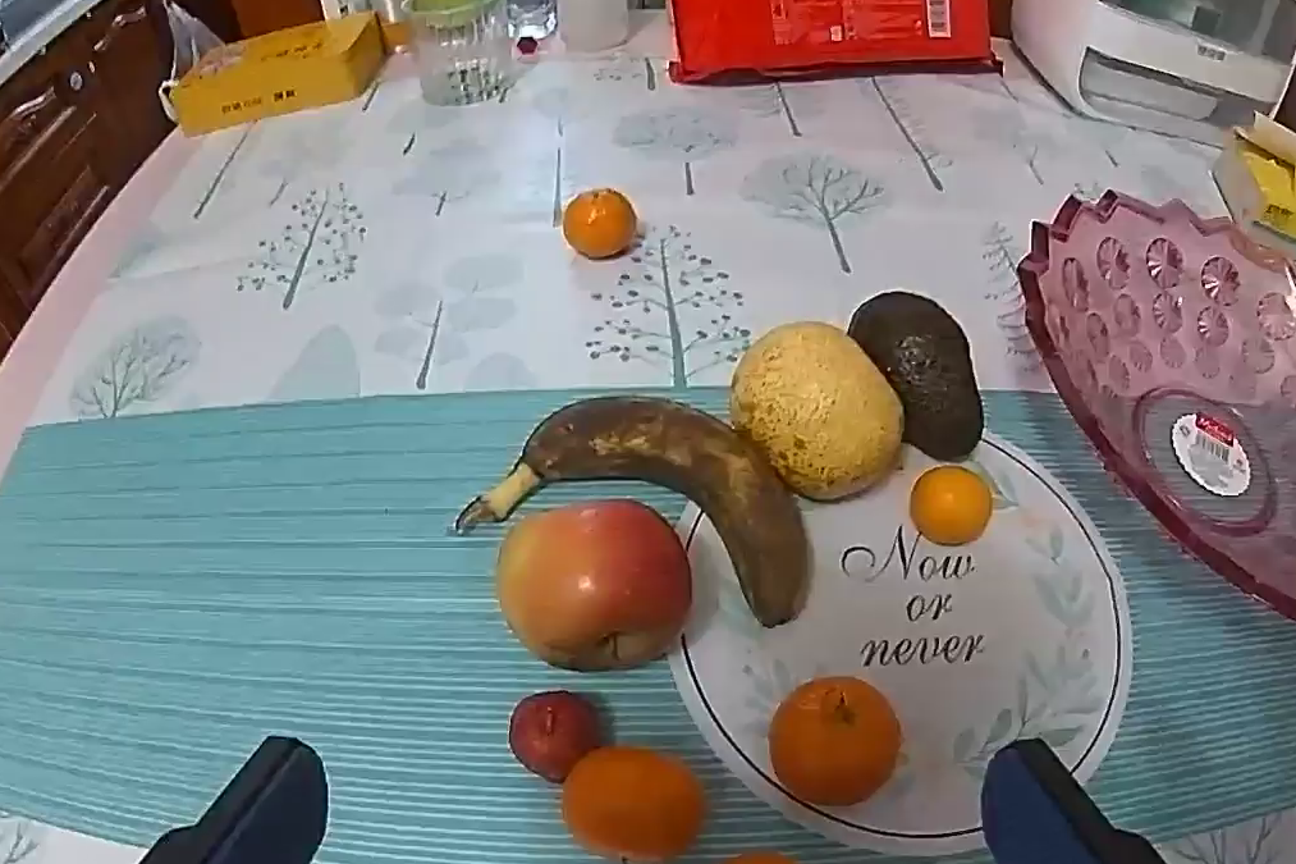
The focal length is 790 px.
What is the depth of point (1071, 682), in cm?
28.6
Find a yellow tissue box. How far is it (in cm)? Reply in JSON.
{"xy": [326, 63], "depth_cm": 53.8}
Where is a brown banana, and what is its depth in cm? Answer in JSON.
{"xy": [603, 438], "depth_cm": 32.5}
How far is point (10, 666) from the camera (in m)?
0.296
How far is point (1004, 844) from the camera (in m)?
0.101
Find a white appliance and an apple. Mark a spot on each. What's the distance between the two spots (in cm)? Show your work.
White appliance: pixel (1150, 33), depth ≈ 44.2 cm
Apple: pixel (589, 583), depth ≈ 25.6 cm
Difference in the image plane ≈ 59.1 cm
Depth difference = 44.2 − 25.6 = 18.6 cm
Distance = √(difference in the image plane² + depth difference²) = √(59.1² + 18.6²) = 62.0 cm
